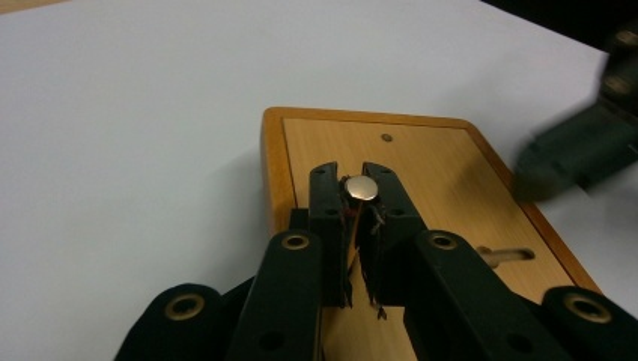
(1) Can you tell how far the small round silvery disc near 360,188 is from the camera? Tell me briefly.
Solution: Somewhere near 8.9 centimeters.
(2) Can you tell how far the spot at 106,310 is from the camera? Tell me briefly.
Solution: Somewhere near 13.0 centimeters.
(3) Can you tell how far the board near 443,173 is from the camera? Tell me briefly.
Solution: Somewhere near 14.6 centimeters.
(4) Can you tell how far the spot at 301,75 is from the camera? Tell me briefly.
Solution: Somewhere near 25.2 centimeters.
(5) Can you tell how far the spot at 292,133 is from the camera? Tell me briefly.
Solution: Somewhere near 14.0 centimeters.
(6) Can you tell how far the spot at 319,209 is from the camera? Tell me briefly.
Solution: Somewhere near 8.1 centimeters.
